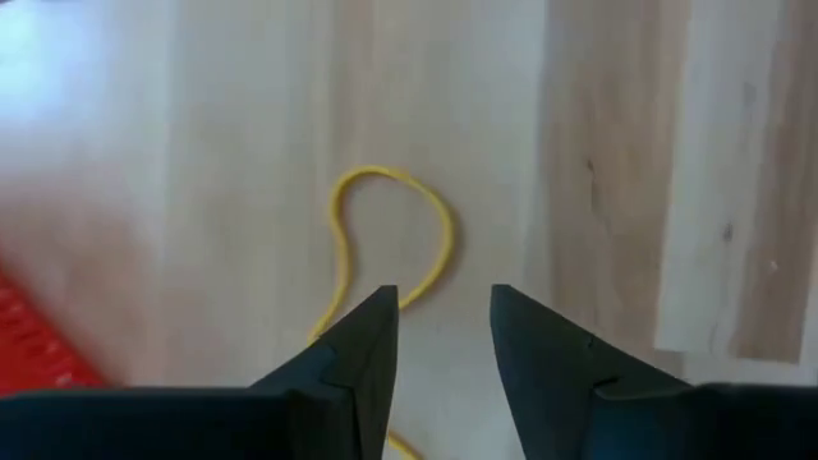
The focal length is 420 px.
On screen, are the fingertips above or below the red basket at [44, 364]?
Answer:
The fingertips appear above the red basket at [44, 364] in the image.
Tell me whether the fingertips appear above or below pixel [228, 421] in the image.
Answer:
The fingertips appear above pixel [228, 421] in the image.
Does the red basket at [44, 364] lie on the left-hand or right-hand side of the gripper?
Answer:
Hmm, left.
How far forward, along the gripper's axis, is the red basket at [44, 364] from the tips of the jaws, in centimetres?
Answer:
3 centimetres in the pointing direction.
